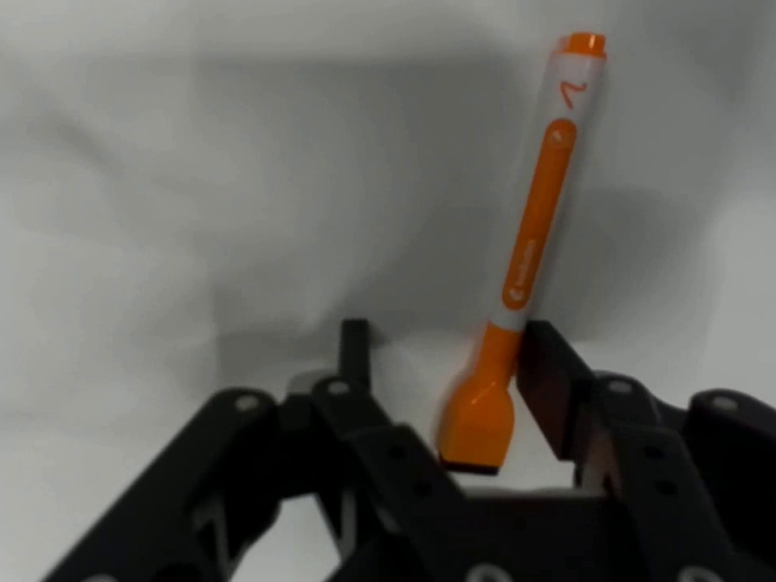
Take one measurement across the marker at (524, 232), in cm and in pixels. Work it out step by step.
Real size ~ 12.6 cm
Edges: (465, 470), (575, 33)
Size in the image = sqrt((575 - 465)**2 + (470 - 33)**2) = 451 px
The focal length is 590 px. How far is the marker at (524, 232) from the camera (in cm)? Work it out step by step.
Distance = focal length * real size / size in the image = 590 * 12.6 / 451 = 16.5 cm
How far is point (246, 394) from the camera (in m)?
0.118
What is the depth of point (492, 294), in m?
0.176
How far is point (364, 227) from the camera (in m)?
0.167
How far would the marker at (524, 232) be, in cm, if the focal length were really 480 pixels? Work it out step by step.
Distance = focal length * real size / size in the image = 480 * 12.6 / 451 = 13.4 cm
